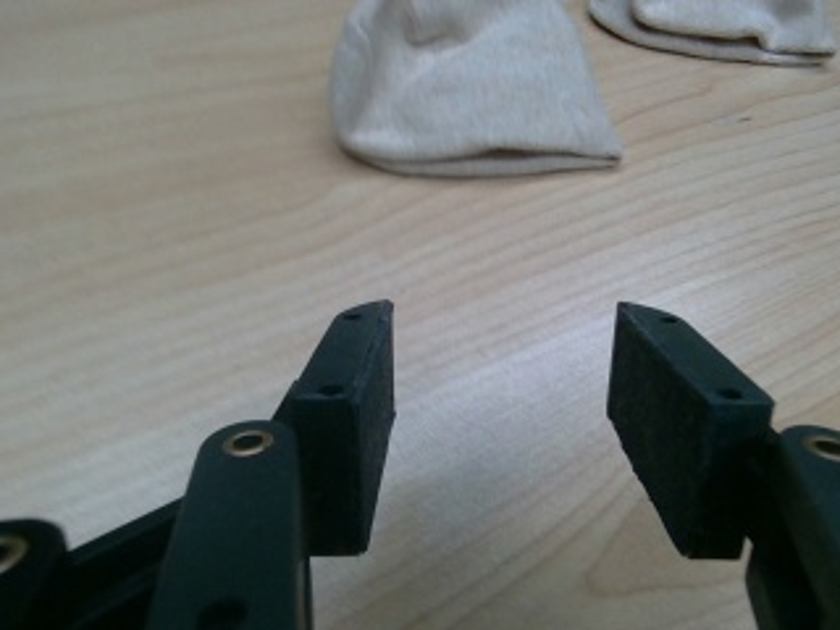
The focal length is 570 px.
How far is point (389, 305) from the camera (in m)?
0.102
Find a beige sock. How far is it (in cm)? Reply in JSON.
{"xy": [465, 98], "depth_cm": 19.4}
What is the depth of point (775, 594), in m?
0.063
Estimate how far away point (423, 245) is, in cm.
16.2
